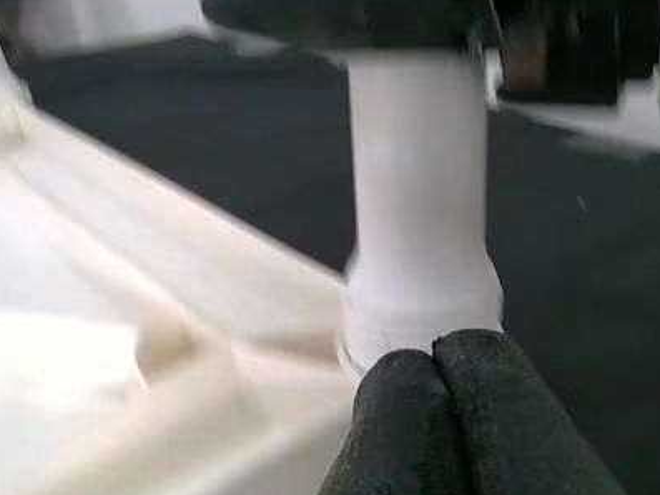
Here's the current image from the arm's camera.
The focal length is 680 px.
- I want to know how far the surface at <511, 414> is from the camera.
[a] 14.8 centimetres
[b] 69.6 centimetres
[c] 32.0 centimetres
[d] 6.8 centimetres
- d
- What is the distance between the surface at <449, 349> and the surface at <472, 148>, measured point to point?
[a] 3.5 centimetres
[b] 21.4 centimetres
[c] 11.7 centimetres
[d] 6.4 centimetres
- c
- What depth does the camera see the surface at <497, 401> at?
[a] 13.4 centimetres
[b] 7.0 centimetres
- b
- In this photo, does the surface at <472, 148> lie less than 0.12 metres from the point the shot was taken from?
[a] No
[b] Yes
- a
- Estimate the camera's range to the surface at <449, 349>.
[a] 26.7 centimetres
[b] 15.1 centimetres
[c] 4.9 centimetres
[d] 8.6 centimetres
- d
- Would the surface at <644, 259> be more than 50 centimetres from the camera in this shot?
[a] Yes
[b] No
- b
